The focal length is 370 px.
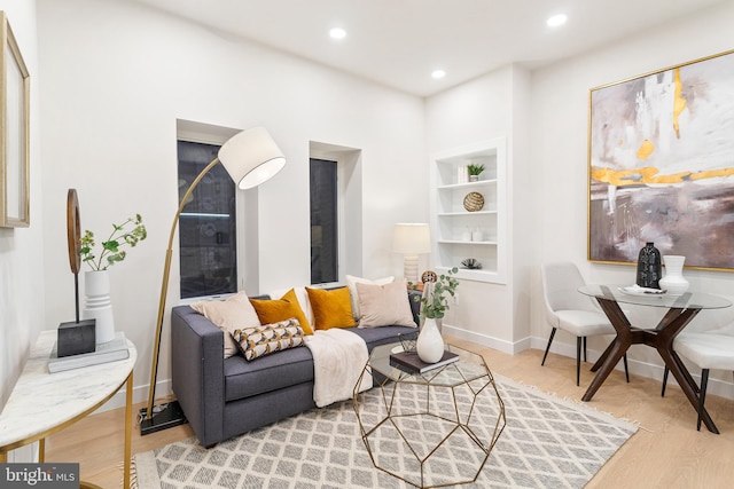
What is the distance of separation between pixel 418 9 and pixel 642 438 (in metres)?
3.20

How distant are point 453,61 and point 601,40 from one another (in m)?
1.25

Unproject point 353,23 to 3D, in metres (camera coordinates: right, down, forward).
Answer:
(-0.10, -1.75, 2.94)

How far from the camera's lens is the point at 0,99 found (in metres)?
1.18

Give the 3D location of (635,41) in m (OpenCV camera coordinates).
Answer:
(2.26, -1.71, 3.13)

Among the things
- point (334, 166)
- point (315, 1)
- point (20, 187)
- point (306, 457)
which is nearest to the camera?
point (20, 187)

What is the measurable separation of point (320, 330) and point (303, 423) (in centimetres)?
77

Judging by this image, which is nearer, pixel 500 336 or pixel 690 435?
pixel 690 435

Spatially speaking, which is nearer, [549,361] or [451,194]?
[549,361]

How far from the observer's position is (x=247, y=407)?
2.18m

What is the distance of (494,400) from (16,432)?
260 cm

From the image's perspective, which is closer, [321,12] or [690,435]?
[690,435]

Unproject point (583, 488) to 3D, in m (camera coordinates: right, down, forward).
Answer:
(1.03, 1.17, 1.78)

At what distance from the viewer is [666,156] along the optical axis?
2.93m

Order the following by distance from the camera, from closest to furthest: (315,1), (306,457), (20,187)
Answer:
(20,187) → (306,457) → (315,1)

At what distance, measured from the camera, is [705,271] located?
110 inches

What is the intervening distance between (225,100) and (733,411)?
4.33 metres

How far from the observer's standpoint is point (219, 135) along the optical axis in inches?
127

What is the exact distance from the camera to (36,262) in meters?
2.05

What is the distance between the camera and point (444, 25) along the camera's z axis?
299 cm

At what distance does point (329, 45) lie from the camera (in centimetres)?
327

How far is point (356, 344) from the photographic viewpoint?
263 cm

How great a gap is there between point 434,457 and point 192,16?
11.3ft
